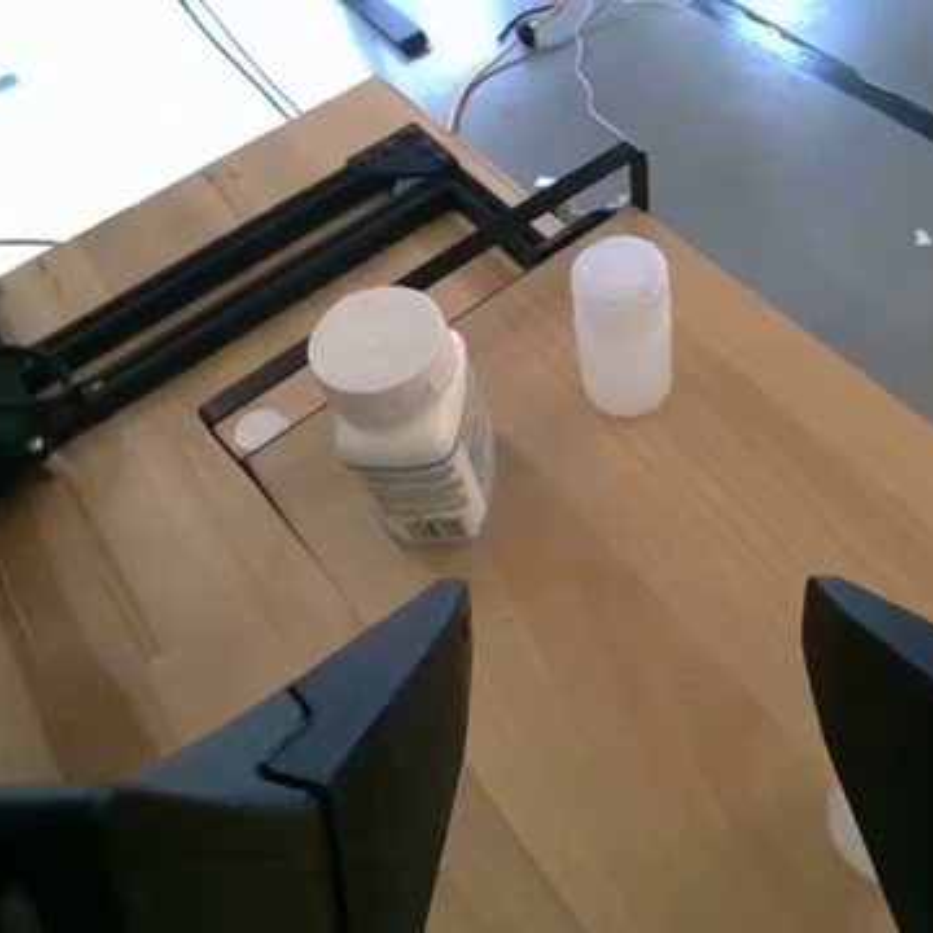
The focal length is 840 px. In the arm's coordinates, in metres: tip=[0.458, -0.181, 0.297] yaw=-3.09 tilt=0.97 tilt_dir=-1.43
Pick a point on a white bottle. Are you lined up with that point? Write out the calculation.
White bottle: pixel (384, 348)
Where the gripper would land if lowered vertically: (678, 843)
Error right in the image ≈ -0.071 m
Error up in the image ≈ 0.114 m
Image right, in the arm's axes = (cos(yaw), sin(yaw)) = (cos(-3.09), sin(-3.09)) = (-0.999, -0.052)
Image up, in the arm's axes = (-sin(yaw), cos(yaw)) = (0.052, -0.999)
Move = error right × image right + error up × image up = -0.071 × (-0.999, -0.052) + 0.114 × (0.052, -0.999) = (0.077, -0.110) m
Goal = tip + move = (0.458, -0.181) + (0.077, -0.110) = (0.535, -0.291) m
Length of the move = √(0.077² + (-0.110)²) = 0.134 m
Lined up (within 0.02 m)? 0.134 ≥ 0.02, so no
